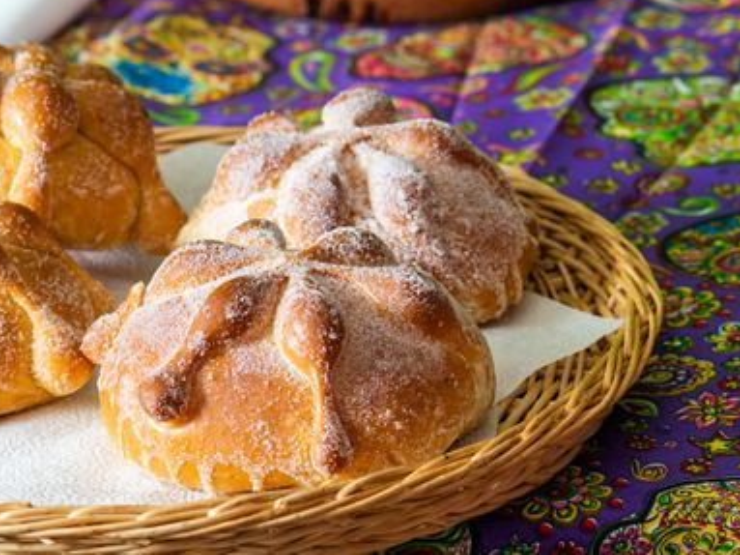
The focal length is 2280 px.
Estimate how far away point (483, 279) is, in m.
0.715
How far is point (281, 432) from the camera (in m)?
0.618
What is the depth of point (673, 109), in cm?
97.4
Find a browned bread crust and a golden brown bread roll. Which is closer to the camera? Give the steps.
Browned bread crust: at (12, 142), depth: about 74.6 cm
Golden brown bread roll: at (288, 364), depth: about 62.6 cm
Depths: 62.6 < 74.6
Closer: golden brown bread roll
